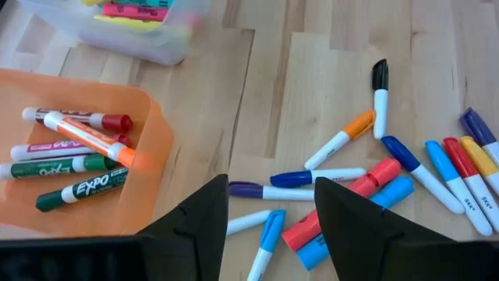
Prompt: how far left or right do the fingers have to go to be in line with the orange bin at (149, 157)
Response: 100 millimetres to the left

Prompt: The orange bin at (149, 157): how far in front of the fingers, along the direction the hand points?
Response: 105 millimetres

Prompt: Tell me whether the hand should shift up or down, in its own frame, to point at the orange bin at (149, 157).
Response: down

